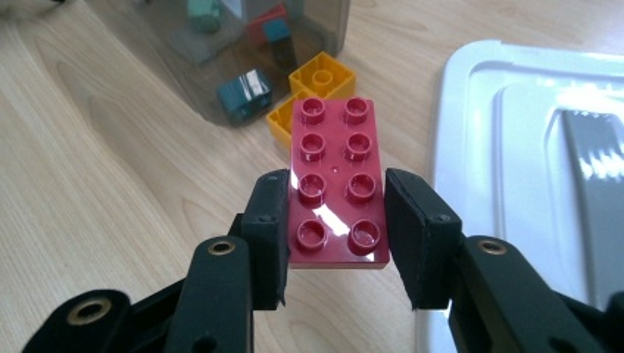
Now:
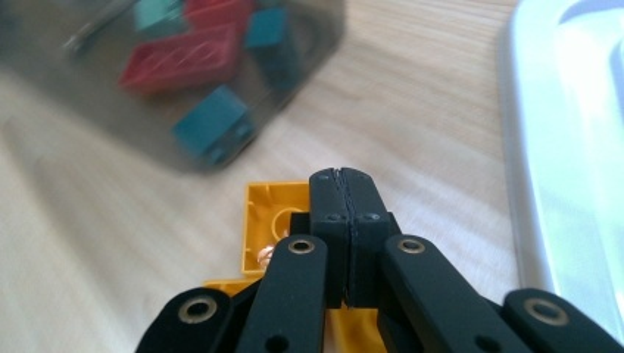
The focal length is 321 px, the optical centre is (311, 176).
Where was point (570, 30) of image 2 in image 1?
[477, 77]
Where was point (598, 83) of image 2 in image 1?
[484, 111]
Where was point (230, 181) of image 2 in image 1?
[250, 134]
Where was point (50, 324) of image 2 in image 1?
[109, 210]
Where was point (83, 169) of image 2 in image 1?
[132, 109]
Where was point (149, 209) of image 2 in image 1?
[188, 144]
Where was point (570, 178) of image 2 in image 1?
[456, 159]
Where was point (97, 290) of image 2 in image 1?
[146, 192]
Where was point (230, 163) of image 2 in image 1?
[251, 122]
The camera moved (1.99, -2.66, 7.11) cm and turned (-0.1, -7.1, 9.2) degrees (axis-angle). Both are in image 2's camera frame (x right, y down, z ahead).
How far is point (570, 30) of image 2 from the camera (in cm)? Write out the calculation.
In image 1: (477, 77)
Lens distortion: small
With the camera's turn undone = (477, 77) rotated by (0.1, 7.1, -9.2) degrees = (511, 39)
Disparity in x = 511 - 570 = -59 px
Pixels from centre = 511 - 311 = 200 px
Depth = (focal length · move right - pixels from centre · move ahead) / disparity = (321 · 1.99 - 200 · 7.11) / (-59) = (638.79 - 1422) / (-59) = -783.21 / (-59) = 13.3 cm
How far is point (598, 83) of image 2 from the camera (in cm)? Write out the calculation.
In image 1: (484, 111)
Lens distortion: small
With the camera's turn undone = (484, 111) rotated by (0.1, 7.1, -9.2) degrees = (525, 73)
Disparity in x = 525 - 598 = -73 px
Pixels from centre = 525 - 311 = 214 px
Depth = (focal length · move right - pixels from centre · move ahead) / disparity = (321 · 1.99 - 214 · 7.11) / (-73) = (638.79 - 1521.54) / (-73) = -882.75 / (-73) = 12.1 cm
